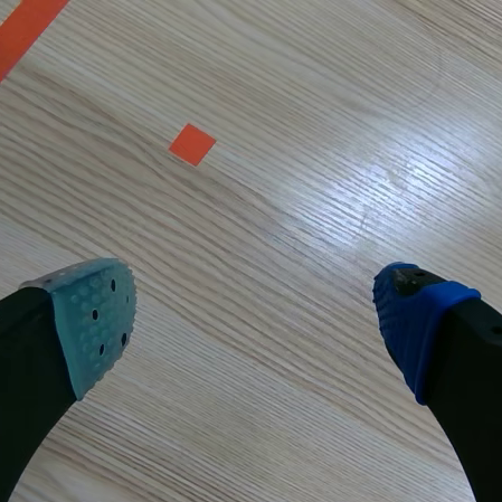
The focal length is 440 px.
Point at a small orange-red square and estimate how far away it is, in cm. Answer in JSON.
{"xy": [192, 144], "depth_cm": 25.4}
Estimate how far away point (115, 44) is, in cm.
25.6
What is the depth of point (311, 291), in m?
0.252
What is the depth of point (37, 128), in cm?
23.9
